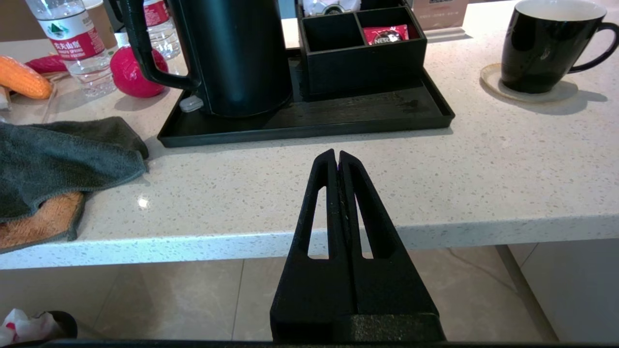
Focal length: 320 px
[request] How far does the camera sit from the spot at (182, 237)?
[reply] 11.2 inches
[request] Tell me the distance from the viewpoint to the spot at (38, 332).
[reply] 30.7 inches
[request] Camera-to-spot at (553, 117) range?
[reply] 14.9 inches
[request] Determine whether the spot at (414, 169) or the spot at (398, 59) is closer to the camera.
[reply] the spot at (414, 169)
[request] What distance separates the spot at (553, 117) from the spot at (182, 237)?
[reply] 17.4 inches
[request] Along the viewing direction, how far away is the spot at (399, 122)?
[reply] 14.7 inches
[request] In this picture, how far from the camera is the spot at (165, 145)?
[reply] 14.7 inches
